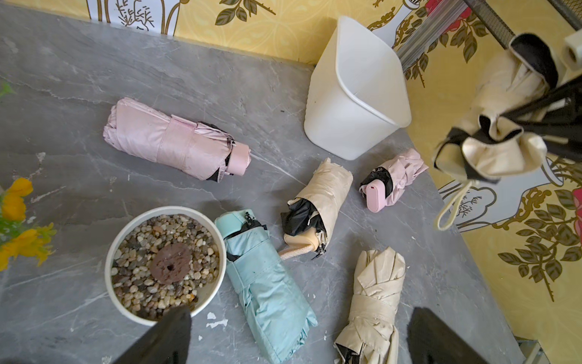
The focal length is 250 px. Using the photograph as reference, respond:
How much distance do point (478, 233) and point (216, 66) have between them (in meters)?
0.72

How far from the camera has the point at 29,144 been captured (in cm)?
27.7

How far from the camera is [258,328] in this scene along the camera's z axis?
0.27m

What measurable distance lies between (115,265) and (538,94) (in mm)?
445

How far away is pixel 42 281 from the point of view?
9.35 inches

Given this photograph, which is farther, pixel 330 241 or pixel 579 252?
pixel 579 252

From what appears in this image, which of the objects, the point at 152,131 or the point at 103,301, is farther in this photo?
the point at 152,131

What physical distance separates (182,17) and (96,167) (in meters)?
0.30

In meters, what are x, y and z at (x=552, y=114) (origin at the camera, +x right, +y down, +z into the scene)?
(0.272, -0.066, 0.253)

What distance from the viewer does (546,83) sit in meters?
0.26

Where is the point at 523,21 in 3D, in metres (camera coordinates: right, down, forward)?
(0.495, -0.320, 0.517)

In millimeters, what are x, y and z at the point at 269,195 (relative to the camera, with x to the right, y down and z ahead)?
(-34, 19, 394)

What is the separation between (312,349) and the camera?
0.33 m

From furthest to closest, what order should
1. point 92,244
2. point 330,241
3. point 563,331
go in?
point 563,331 > point 330,241 > point 92,244

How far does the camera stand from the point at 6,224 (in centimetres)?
18.4

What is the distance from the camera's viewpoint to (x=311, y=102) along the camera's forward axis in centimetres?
49.5

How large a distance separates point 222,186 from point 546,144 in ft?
1.30

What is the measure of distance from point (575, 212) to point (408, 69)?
0.50 m

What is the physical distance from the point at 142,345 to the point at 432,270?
548 mm

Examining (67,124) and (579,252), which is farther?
(579,252)

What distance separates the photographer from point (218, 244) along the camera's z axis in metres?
0.25

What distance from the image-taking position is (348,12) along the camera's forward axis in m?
0.56

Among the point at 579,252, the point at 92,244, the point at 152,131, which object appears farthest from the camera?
the point at 579,252
